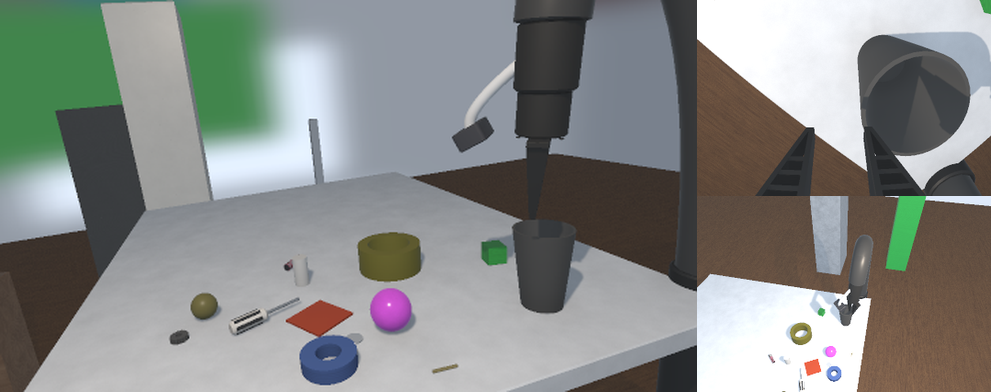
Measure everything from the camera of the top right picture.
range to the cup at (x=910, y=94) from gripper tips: 5.2 inches
